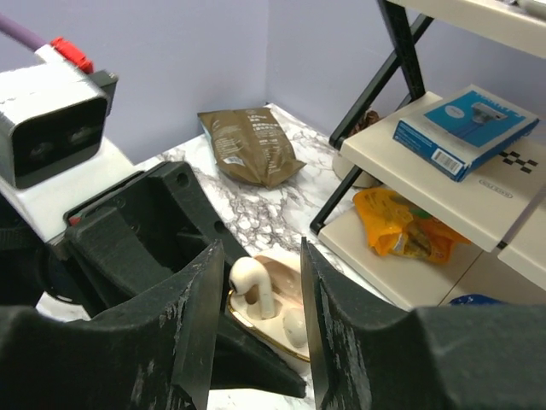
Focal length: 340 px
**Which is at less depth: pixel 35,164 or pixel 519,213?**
That's pixel 35,164.

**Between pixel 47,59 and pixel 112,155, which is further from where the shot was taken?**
Pixel 112,155 is more distant.

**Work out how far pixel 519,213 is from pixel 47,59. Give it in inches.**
Looks like 18.8 inches.

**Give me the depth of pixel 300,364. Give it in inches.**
Pixel 300,364 sits about 5.9 inches away.

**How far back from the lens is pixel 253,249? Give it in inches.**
Maybe 24.4 inches.

